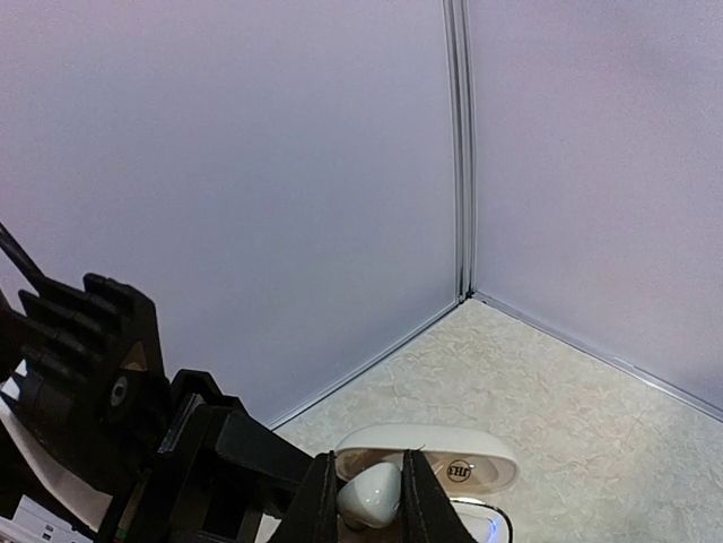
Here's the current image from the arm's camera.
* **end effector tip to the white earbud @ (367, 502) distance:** 13 millimetres
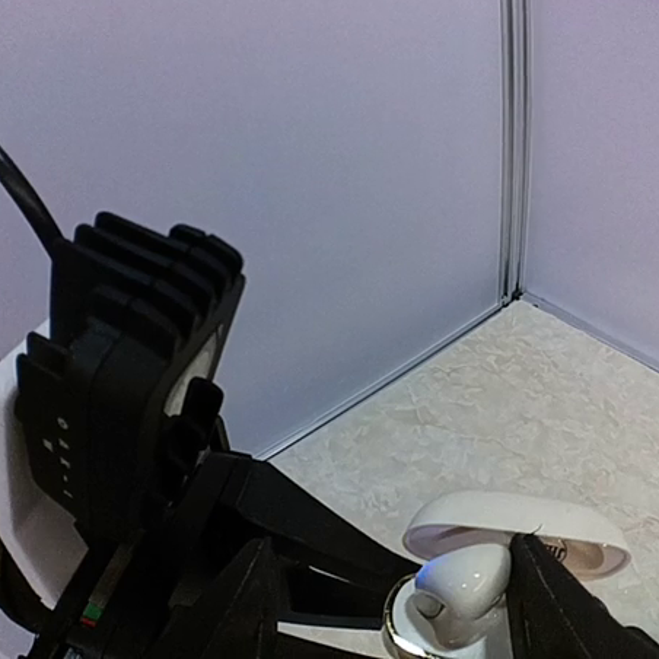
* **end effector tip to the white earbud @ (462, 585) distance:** 16 millimetres
